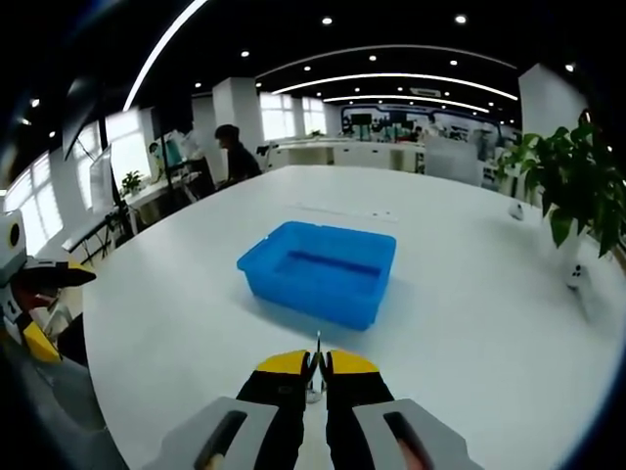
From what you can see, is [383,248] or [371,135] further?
[371,135]

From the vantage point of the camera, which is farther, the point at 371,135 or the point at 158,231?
the point at 371,135

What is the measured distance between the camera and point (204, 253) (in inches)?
14.28

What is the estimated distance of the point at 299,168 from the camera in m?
1.010

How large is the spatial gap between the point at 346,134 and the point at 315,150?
2213mm

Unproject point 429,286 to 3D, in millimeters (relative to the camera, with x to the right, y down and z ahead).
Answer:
(153, 49, 244)

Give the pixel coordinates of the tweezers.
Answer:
(318,344)

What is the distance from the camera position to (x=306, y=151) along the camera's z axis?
10.697 ft

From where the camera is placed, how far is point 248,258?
248 millimetres

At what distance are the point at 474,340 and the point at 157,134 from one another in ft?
7.363

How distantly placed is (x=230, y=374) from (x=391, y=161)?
2.731 meters

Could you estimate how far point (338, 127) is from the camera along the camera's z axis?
5.070 m

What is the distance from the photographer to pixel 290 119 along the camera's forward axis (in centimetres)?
500.7

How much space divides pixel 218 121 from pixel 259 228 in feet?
13.576

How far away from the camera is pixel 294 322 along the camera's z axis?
219 mm

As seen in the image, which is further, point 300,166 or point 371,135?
point 371,135

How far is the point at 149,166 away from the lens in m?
2.920

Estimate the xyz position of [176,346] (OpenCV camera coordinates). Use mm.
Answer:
(-166, 115, 186)

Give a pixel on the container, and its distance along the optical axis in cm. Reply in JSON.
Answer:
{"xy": [318, 269], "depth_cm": 29.1}
